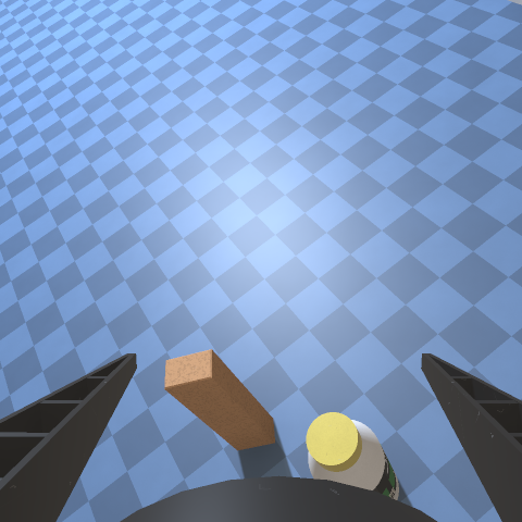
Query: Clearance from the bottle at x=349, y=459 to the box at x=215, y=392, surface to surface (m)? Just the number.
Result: 0.056
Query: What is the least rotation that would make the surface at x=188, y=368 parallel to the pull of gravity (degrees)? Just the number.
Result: 90
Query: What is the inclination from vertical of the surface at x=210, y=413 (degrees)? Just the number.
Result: 0
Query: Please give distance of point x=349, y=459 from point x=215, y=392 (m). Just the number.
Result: 0.098
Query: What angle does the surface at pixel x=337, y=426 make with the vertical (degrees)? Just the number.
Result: 90
